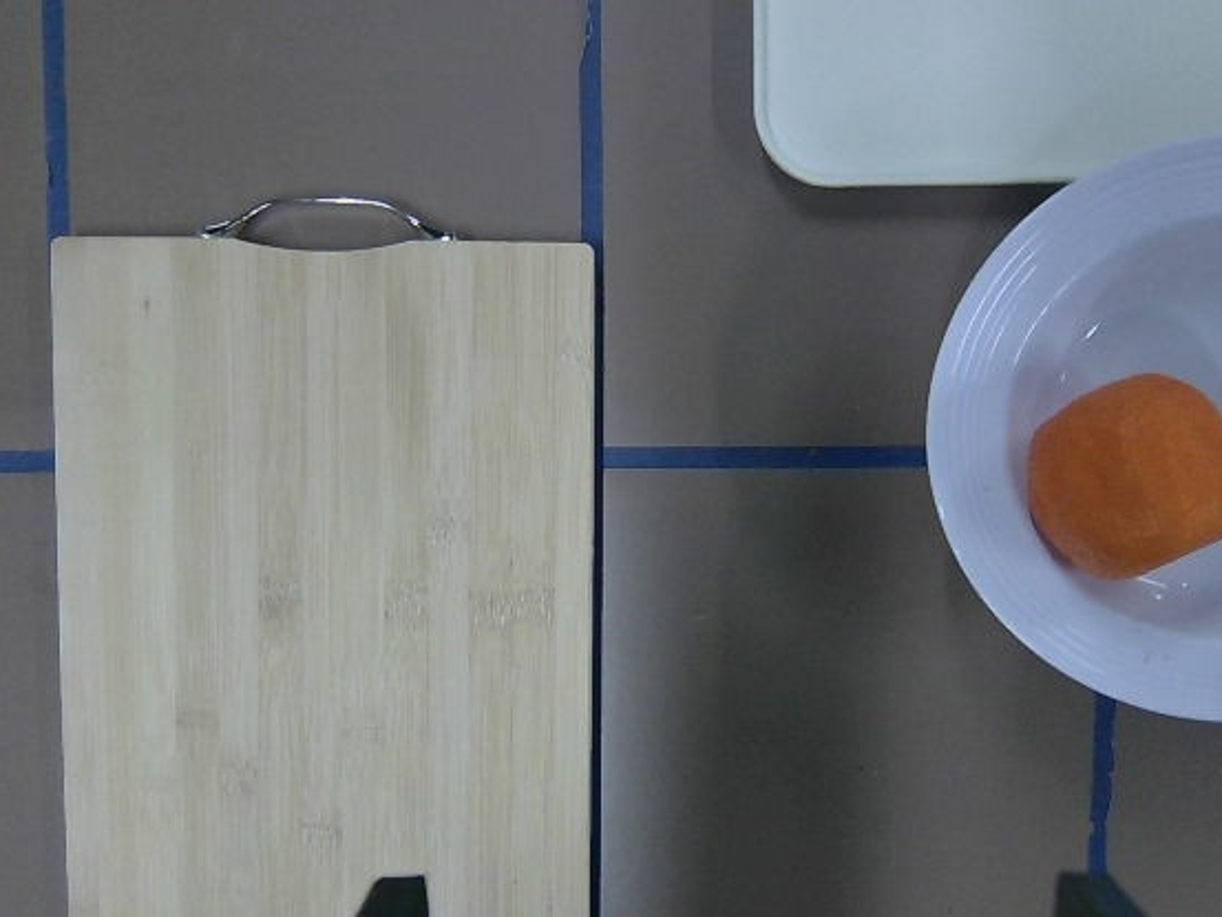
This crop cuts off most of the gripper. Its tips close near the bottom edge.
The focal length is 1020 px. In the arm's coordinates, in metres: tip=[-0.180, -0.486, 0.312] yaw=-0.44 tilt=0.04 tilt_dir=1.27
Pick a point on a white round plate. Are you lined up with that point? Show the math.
White round plate: at (1194, 264)
Where the gripper would land: (684, 611)
Offset right in the picture: about 0.217 m
Offset up in the picture: about 0.151 m
Picture right, in the arm's axes = (cos(yaw), sin(yaw)) = (cos(-0.44), sin(-0.44)) = (0.905, -0.426)
Picture up, in the arm's axes = (-sin(yaw), cos(yaw)) = (0.426, 0.905)
Move = offset right * picture right + offset up * picture up = 0.217 * (0.905, -0.426) + 0.151 * (0.426, 0.905) = (0.261, 0.044) m
New position = tip + move = (-0.180, -0.486) + (0.261, 0.044) = (0.081, -0.442) m
Distance to move = sqrt(0.261^2 + 0.044^2) = 0.265 m
Lined up (within 0.02 m)? 0.265 >= 0.02, so no
